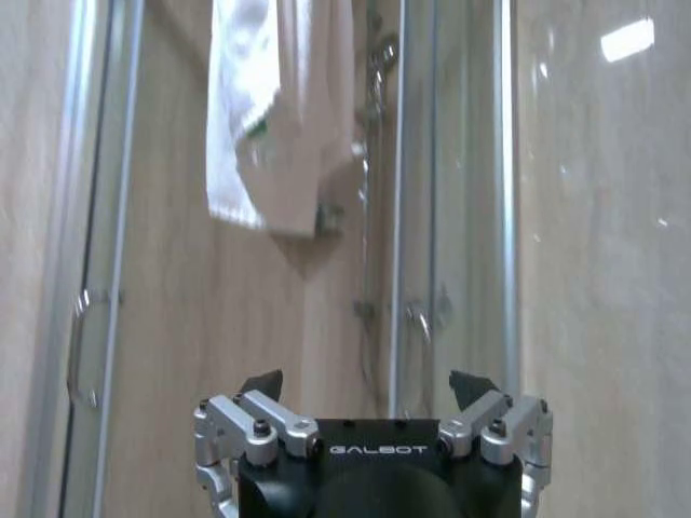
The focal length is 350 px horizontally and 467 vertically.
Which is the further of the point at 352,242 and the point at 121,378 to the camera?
the point at 352,242

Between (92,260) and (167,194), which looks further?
(167,194)

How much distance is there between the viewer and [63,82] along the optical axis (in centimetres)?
94.9

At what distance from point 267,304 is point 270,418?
4.190 feet

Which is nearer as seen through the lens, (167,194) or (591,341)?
(591,341)

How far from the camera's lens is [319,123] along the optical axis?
1.745ft

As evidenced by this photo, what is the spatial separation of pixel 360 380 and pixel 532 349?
1.920ft

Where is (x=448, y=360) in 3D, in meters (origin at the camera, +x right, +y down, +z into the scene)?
(0.293, 0.219, 1.045)

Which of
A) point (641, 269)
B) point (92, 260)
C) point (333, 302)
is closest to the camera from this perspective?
point (92, 260)

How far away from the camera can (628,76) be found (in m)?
0.780

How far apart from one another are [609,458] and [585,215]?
40.4 centimetres

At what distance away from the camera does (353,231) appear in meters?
1.348

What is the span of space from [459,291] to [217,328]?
822 mm

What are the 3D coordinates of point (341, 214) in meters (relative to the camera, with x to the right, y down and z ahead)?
(-0.032, -0.144, 1.387)

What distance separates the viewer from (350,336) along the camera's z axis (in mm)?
1305

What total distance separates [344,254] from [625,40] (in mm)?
927

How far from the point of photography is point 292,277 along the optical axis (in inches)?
57.65

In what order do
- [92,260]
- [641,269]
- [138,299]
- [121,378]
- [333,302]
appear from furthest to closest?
[333,302]
[138,299]
[121,378]
[641,269]
[92,260]

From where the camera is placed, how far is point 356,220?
1.335 metres

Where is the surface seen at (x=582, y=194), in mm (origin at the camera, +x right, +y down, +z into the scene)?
(546, -120, 824)

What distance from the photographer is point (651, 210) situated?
73.9cm

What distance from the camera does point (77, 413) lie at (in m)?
0.621

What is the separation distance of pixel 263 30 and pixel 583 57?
797mm
